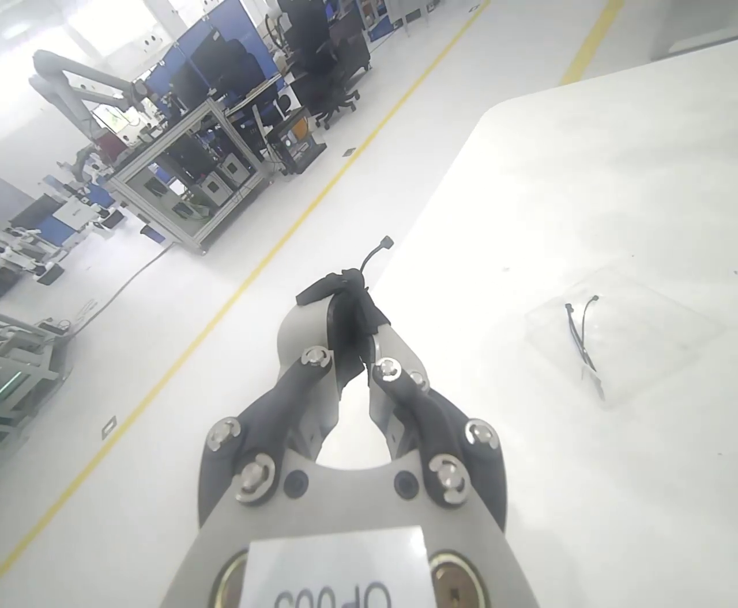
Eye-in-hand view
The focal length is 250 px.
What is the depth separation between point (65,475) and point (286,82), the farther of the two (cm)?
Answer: Looks like 137.4 cm.
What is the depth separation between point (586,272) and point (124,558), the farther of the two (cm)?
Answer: Looks like 88.3 cm.
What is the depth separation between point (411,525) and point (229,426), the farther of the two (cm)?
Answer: Looks like 2.1 cm.
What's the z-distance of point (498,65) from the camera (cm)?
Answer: It's about 209.8 cm away.
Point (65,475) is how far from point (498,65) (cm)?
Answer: Roughly 442.2 cm in a straight line.
